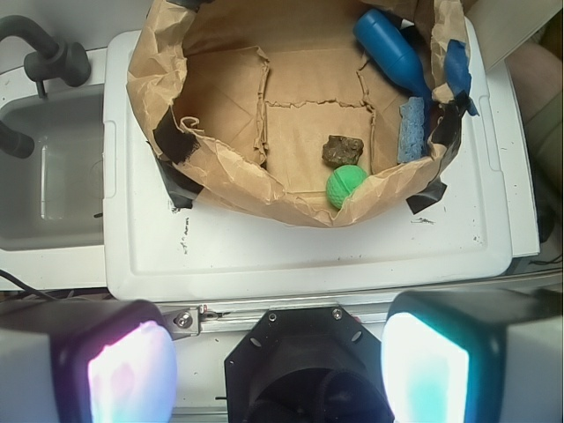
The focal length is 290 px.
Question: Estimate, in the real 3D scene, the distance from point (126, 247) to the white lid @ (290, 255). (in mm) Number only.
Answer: 166

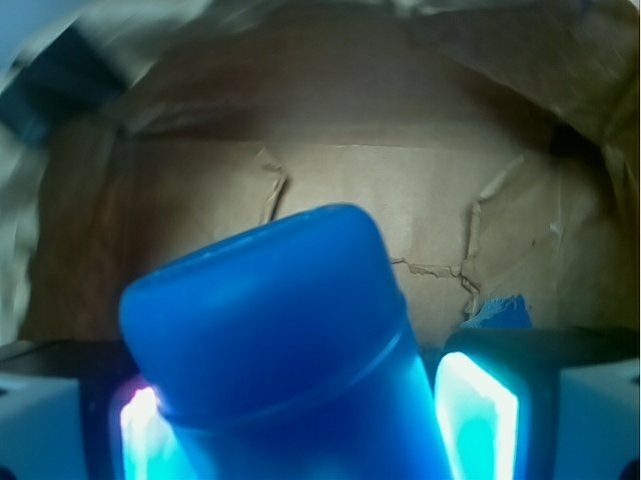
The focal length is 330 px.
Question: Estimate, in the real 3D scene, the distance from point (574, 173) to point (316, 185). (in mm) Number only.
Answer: 138

